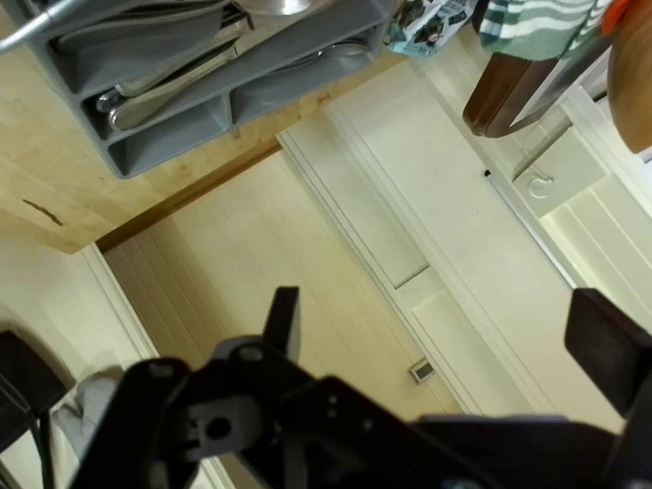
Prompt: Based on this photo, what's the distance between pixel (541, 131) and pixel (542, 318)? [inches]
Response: Just about 43.7 inches.

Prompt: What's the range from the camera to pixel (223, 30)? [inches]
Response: Pixel (223, 30) sits about 14.9 inches away.

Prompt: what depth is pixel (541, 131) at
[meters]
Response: 0.832 meters or so.

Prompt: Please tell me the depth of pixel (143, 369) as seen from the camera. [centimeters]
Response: I'd estimate 10.6 centimeters.

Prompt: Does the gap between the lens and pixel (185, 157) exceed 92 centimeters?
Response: no

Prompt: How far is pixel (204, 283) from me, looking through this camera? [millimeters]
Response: Roughly 2940 millimeters.

